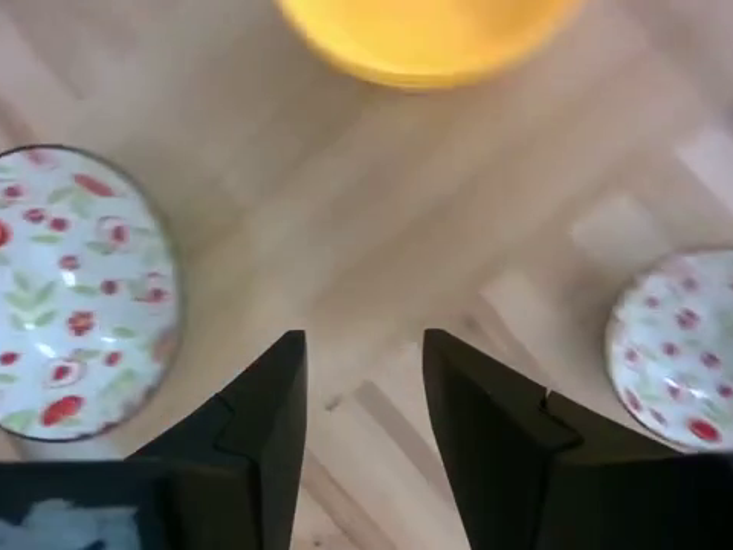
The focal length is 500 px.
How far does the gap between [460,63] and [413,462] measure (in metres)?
0.302

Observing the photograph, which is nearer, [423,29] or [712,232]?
[423,29]

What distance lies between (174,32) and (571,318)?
1.013 ft

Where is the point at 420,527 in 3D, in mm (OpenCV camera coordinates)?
(40, 191, 377)

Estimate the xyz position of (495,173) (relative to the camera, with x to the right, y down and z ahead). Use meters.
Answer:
(0.057, -0.045, 0.226)

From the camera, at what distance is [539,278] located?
36.3 cm

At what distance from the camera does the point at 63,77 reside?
391mm

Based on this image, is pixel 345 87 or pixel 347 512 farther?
pixel 347 512

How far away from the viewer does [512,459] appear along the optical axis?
6.9cm

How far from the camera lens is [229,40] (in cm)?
23.4

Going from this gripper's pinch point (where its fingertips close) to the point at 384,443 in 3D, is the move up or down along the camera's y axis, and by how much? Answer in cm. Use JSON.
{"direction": "down", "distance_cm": 11.1}

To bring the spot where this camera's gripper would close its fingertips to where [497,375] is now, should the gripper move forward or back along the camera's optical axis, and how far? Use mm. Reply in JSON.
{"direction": "back", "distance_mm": 26}

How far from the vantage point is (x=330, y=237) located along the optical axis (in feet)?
0.770

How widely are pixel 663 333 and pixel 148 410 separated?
1.009 ft

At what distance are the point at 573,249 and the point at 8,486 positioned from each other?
1.217 feet

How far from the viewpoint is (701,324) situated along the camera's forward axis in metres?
0.323

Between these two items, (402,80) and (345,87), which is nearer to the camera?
(402,80)

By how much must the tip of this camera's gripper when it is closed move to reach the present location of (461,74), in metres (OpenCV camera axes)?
(0.029, -0.086, 0.058)

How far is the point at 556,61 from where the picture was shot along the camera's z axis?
0.221 metres

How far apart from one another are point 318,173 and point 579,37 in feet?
0.416

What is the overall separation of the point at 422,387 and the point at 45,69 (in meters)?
0.402

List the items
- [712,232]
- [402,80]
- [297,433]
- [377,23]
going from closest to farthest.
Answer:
[297,433]
[402,80]
[377,23]
[712,232]

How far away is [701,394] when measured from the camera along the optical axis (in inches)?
12.54

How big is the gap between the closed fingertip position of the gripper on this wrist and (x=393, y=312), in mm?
125

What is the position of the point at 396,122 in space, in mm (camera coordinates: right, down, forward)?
(13, -70, 229)

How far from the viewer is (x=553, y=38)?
0.721 ft

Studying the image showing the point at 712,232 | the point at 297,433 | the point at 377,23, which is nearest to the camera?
the point at 297,433
